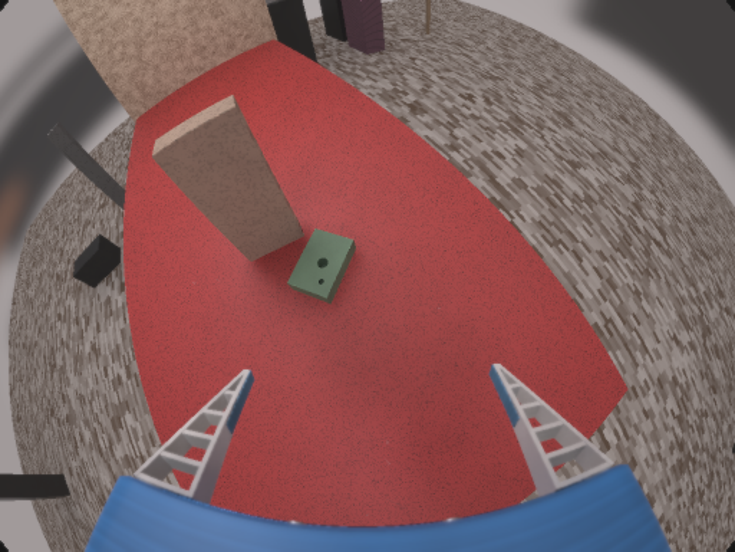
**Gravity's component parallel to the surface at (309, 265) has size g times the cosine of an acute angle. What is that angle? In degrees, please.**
89

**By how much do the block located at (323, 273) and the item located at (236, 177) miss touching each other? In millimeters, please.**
19

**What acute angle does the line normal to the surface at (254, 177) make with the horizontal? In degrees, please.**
0

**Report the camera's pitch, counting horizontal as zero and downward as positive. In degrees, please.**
67

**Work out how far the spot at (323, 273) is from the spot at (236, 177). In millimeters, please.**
135

